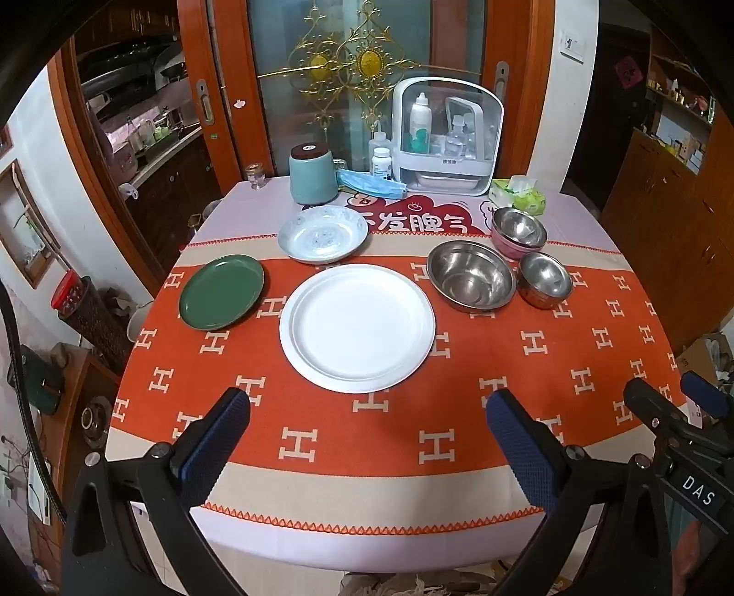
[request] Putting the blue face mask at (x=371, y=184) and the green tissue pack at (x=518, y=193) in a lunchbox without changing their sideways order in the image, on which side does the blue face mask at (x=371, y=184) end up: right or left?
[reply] Left.
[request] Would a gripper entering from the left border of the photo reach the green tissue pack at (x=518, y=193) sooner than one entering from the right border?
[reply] No.
